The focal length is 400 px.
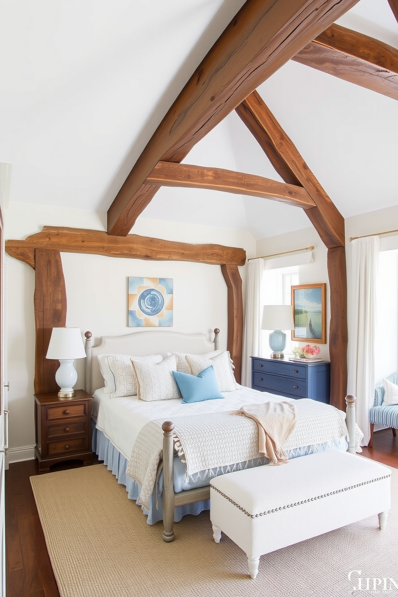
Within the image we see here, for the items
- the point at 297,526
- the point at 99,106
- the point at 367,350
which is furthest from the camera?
the point at 367,350

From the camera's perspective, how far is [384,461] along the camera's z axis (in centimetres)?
373

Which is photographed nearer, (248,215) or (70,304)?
(70,304)

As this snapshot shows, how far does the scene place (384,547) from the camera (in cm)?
239

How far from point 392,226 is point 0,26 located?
355cm

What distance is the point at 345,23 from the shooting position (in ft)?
8.36

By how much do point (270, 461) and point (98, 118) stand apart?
8.90 ft

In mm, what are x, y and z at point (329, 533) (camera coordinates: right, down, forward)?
(847, 1523, 2588)

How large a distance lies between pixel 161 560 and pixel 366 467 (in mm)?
1390

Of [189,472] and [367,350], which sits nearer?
[189,472]

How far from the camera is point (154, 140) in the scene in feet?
10.3

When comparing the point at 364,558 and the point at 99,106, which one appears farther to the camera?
the point at 99,106

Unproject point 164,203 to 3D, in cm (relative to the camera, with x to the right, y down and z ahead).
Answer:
(-41, -111, 468)

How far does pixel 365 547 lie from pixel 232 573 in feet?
2.78

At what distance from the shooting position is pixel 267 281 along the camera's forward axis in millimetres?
5629

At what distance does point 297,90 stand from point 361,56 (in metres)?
1.03

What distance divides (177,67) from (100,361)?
9.26ft

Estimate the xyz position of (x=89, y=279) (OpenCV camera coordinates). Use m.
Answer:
(-1.21, -0.21, 4.39)

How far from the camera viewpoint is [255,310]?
5.27 meters

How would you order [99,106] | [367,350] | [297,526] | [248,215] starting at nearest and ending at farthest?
[297,526] < [99,106] < [367,350] < [248,215]

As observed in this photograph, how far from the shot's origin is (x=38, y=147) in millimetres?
3148

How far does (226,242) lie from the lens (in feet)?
17.8

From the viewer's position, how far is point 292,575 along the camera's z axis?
217 cm
